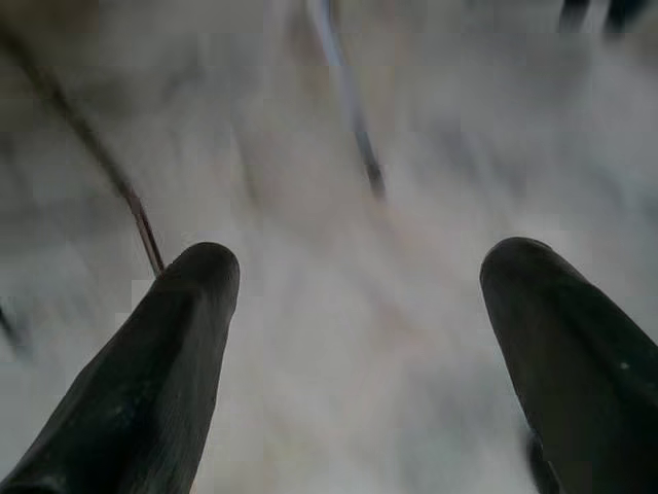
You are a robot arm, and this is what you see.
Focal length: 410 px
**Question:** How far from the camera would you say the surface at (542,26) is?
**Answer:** 799mm

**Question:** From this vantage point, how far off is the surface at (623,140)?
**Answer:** 740mm

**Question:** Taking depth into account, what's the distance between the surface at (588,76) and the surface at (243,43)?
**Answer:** 699mm

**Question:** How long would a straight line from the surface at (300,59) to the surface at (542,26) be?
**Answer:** 481mm

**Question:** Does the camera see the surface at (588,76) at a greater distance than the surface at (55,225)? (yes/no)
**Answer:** no

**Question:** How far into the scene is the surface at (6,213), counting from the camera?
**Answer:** 940mm

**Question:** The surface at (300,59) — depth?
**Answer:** 849mm

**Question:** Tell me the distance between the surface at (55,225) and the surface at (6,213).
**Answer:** 156mm

